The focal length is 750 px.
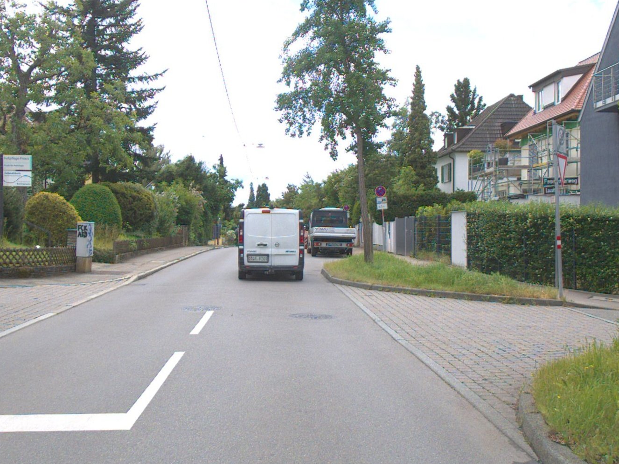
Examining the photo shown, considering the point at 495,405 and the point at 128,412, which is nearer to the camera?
the point at 128,412

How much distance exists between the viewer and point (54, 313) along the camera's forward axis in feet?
42.4

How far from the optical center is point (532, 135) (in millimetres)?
47593

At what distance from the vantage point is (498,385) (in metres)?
7.34

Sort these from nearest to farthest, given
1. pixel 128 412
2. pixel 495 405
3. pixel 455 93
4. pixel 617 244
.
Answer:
pixel 128 412
pixel 495 405
pixel 617 244
pixel 455 93

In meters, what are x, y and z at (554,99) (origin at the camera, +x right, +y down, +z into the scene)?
(14.17, -7.31, 44.09)

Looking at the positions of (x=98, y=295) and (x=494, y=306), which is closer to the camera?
(x=494, y=306)

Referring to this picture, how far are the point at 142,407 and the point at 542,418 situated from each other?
126 inches

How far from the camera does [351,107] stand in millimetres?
20598

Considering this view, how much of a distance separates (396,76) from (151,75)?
30.2m

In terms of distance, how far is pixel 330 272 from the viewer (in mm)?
22024

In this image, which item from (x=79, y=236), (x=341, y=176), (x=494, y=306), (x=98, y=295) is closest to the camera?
(x=494, y=306)

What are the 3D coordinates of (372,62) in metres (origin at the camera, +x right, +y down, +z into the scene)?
(1.82, -4.64, 21.79)

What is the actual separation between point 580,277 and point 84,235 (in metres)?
13.6

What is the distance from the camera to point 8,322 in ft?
38.4

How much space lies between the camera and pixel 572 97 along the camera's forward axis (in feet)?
136

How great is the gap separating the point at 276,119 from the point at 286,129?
0.48 meters

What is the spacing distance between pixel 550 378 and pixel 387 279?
39.7ft

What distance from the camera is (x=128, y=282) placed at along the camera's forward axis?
20.0 metres

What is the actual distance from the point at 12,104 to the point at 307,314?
2491 cm

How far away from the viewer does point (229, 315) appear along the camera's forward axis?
1257 centimetres

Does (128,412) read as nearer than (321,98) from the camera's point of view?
Yes

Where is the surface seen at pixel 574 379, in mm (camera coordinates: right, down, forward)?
(2166, 1150, 6231)
